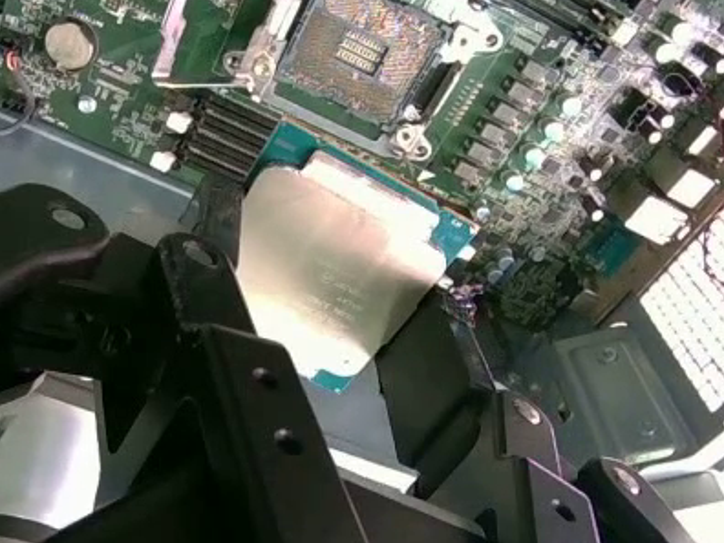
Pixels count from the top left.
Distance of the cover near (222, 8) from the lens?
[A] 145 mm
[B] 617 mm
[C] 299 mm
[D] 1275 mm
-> C
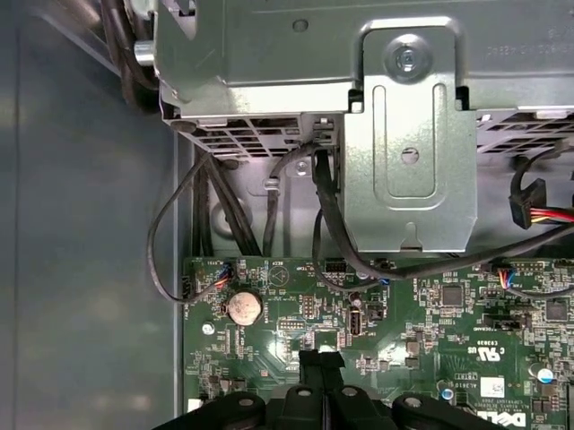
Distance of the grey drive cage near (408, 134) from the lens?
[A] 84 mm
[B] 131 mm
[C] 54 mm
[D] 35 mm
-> B
